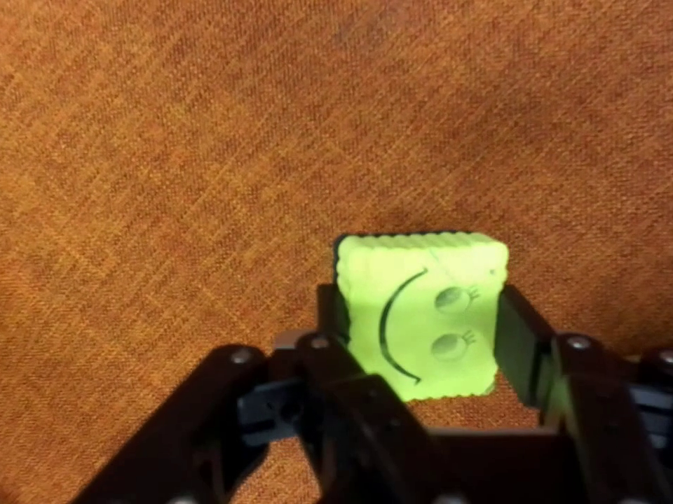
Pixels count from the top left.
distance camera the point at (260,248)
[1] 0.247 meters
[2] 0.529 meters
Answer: [1] 0.247 meters
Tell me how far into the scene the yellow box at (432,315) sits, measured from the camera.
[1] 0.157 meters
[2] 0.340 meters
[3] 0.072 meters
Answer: [1] 0.157 meters
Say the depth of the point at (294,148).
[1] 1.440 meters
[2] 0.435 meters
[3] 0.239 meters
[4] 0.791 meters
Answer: [3] 0.239 meters
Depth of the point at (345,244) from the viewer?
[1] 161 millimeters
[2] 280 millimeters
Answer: [1] 161 millimeters
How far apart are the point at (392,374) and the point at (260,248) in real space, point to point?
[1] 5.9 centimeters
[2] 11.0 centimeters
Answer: [2] 11.0 centimeters
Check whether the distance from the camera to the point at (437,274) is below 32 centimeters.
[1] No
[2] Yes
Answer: [2] Yes
